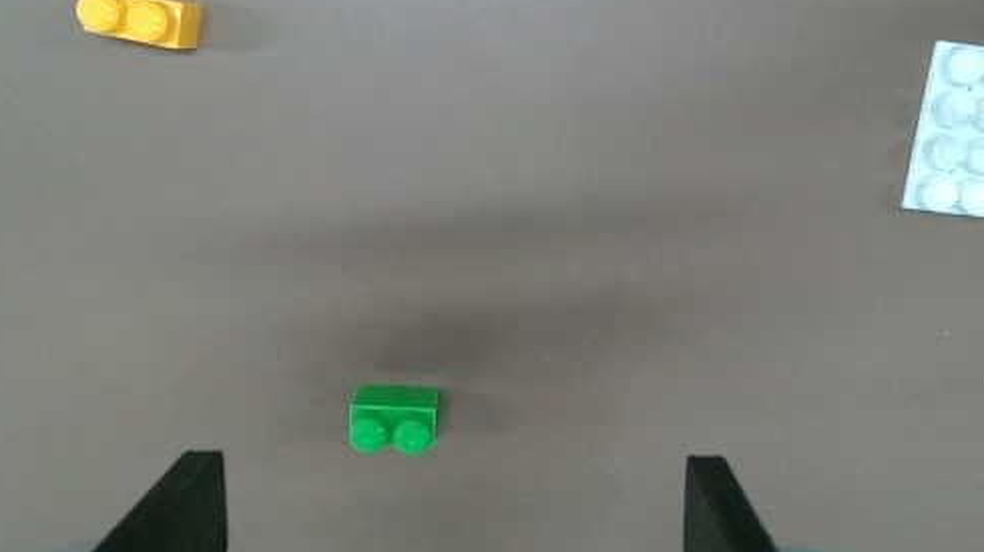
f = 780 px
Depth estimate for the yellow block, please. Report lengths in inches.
19.7 inches.
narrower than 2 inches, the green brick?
No.
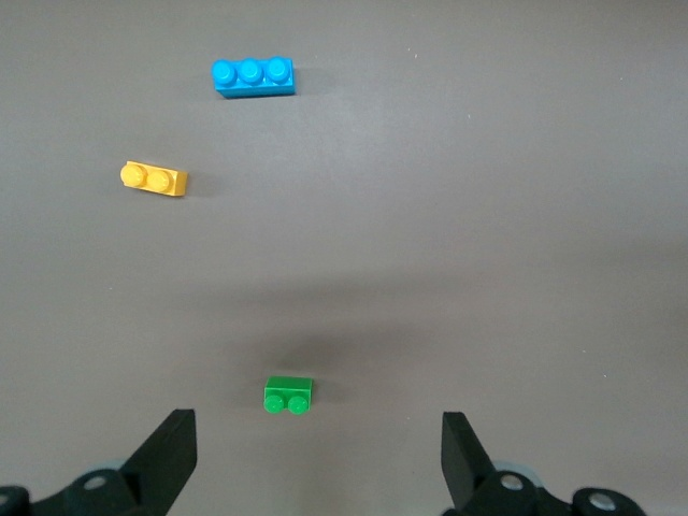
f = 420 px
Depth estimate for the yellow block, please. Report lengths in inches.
19.7 inches.
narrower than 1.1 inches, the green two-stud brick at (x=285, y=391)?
No.
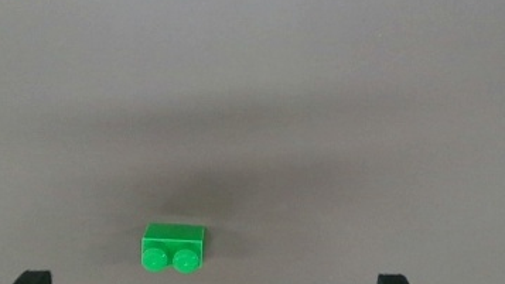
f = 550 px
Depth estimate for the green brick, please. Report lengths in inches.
22.2 inches.
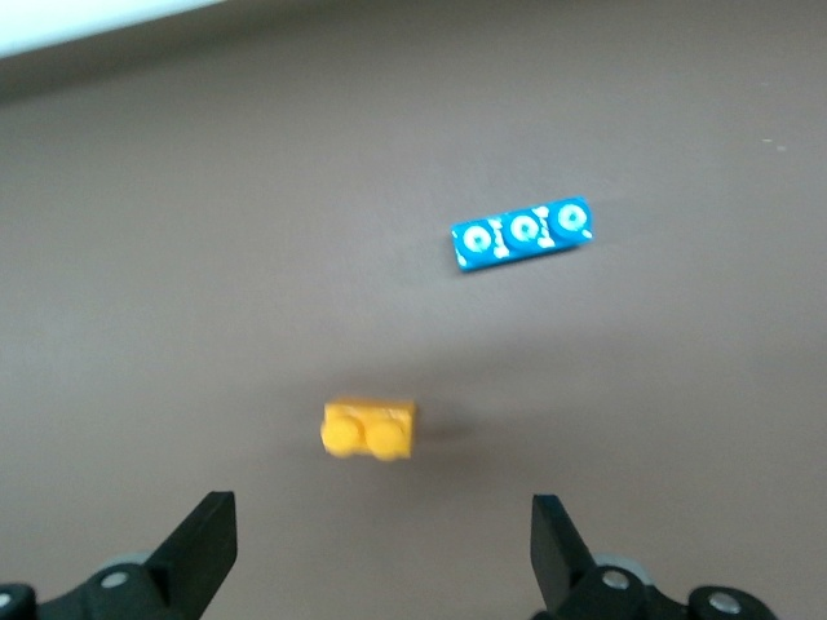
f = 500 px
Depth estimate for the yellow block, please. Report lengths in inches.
13.9 inches.
